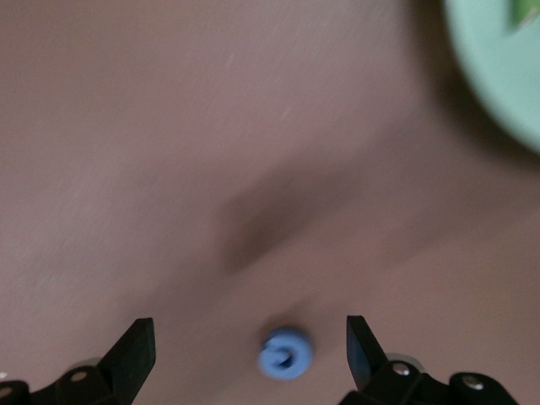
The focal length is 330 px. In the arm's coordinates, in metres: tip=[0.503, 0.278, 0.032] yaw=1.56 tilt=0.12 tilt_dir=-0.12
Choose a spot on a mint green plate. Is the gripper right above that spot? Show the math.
Mint green plate: pixel (498, 52)
Going straight down, the gripper lands at: (254, 286)
Error right in the picture ≈ 0.126 m
Error up in the picture ≈ 0.130 m
Picture right, in the arm's axes = (cos(yaw), sin(yaw)) = (cos(1.56), sin(1.56)) = (0.011, 1.000)
Picture up, in the arm's axes = (-sin(yaw), cos(yaw)) = (-1.000, 0.011)
Move = error right × picture right + error up × picture up = 0.126 × (0.011, 1.000) + 0.130 × (-1.000, 0.011) = (-0.129, 0.127) m
Goal = tip + move = (0.503, 0.278) + (-0.129, 0.127) = (0.374, 0.405) m
Length of the move = √((-0.129)² + 0.127²) = 0.181 m
Lined up (within 0.02 m)? 0.181 ≥ 0.02, so no
